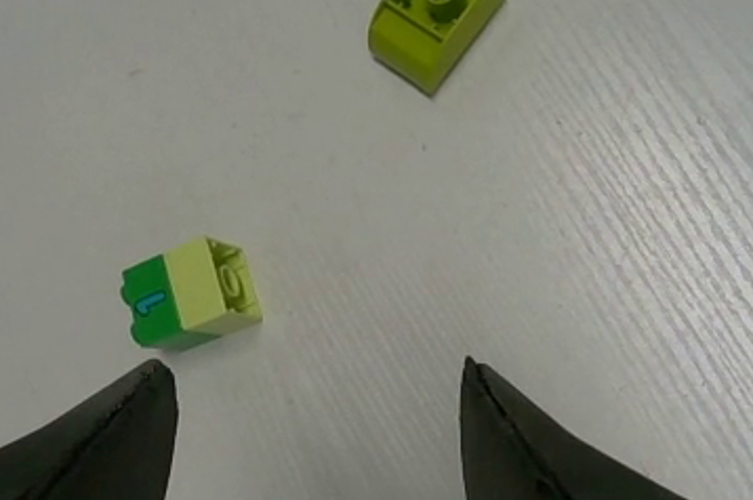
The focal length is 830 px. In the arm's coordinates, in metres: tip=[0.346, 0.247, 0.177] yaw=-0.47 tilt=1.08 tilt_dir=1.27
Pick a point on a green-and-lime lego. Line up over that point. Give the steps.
Green-and-lime lego: pixel (190, 297)
Where the gripper would land: (469, 407)
Gap right in the picture ≈ -0.099 m
Gap up in the picture ≈ 0.041 m
Picture right, in the arm's axes = (cos(yaw), sin(yaw)) = (cos(-0.47), sin(-0.47)) = (0.892, -0.453)
Picture up, in the arm's axes = (-sin(yaw), cos(yaw)) = (0.453, 0.892)
Move = gap right · picture right + gap up · picture up = -0.099 · (0.892, -0.453) + 0.041 · (0.453, 0.892) = (-0.070, 0.081) m
Goal = tip + move = (0.346, 0.247) + (-0.070, 0.081) = (0.276, 0.328) m
Distance to move = √((-0.070)² + 0.081²) = 0.107 m
Lined up before the move (within 0.02 m)? 0.107 ≥ 0.02, so no
